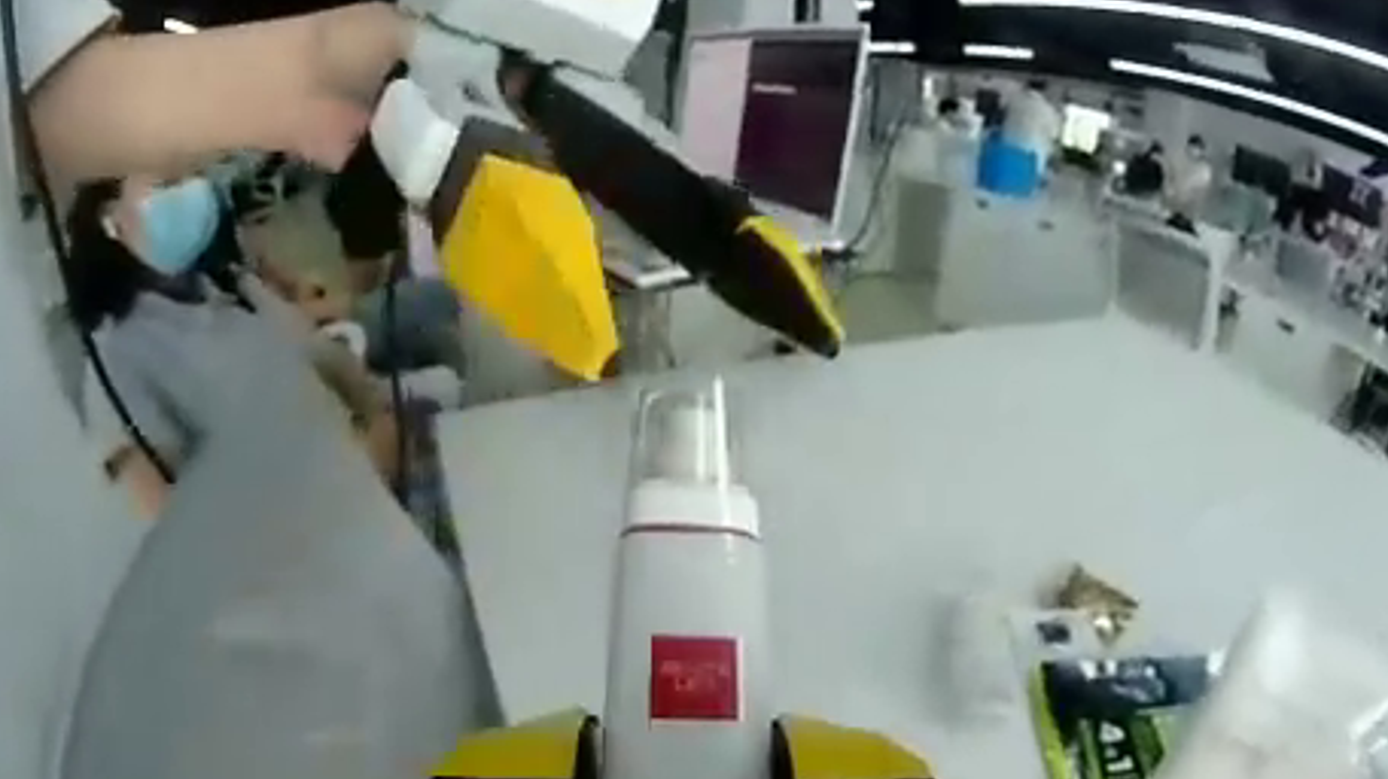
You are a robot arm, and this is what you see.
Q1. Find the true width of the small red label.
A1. 1.4 cm

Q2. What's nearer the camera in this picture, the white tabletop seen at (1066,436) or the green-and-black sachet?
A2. the green-and-black sachet

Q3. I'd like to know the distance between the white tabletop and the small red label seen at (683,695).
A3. 63.2 cm

